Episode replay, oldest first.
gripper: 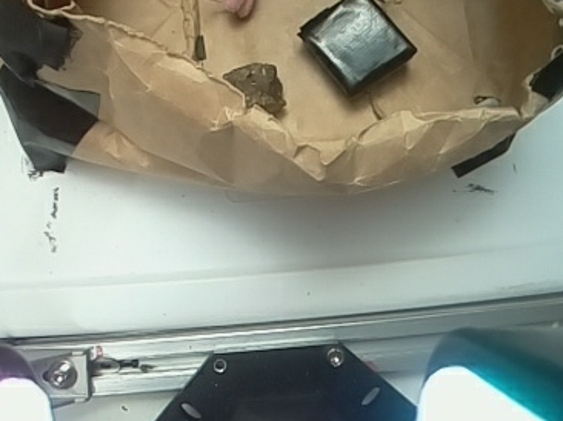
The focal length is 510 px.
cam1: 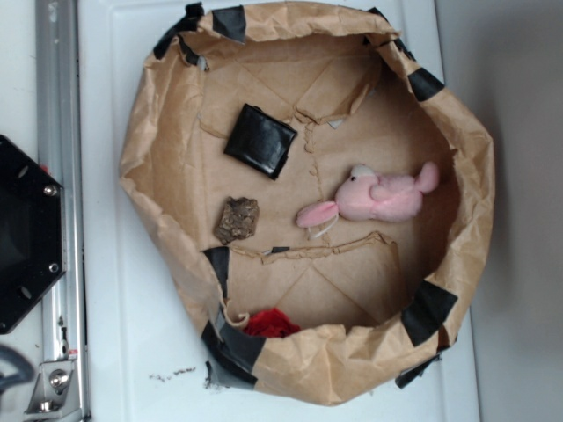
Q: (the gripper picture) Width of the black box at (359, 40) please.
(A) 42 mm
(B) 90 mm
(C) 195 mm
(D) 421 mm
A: (A)
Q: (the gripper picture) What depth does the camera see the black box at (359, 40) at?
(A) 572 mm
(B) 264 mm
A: (B)
